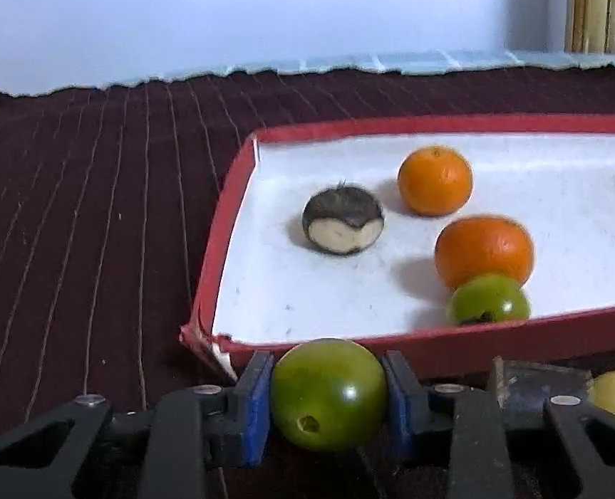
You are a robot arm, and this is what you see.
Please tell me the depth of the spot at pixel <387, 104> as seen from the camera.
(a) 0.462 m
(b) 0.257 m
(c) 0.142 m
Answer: a
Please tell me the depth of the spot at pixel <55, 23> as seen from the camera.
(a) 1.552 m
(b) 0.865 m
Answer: b
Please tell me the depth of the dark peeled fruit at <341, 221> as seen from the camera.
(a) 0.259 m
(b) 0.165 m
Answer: a
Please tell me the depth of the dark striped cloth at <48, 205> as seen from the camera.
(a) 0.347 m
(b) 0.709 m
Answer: a
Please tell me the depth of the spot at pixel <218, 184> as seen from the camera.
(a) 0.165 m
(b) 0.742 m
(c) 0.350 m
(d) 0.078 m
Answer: c
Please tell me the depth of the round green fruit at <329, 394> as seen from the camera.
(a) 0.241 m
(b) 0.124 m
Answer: b
